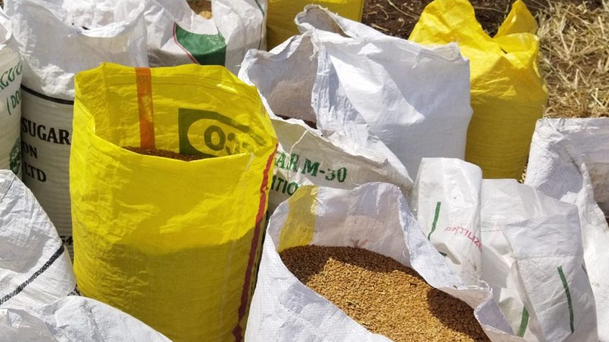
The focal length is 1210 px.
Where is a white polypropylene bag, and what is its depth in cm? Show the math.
Location: (369, 91)
Edges: (247, 55), (469, 117)
Size in pixels = √((469 − 247)² + (117 − 55)²) = 230 px
Actual size ≈ 61.7 cm
Distance = focal length × actual size ÷ size in pixels = 1210 × 61.7 ÷ 230 = 324.6 cm
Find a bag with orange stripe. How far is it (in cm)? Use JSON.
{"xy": [172, 199], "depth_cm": 255.2}
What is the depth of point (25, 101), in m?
3.23
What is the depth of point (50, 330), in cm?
234.7
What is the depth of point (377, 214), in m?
2.69
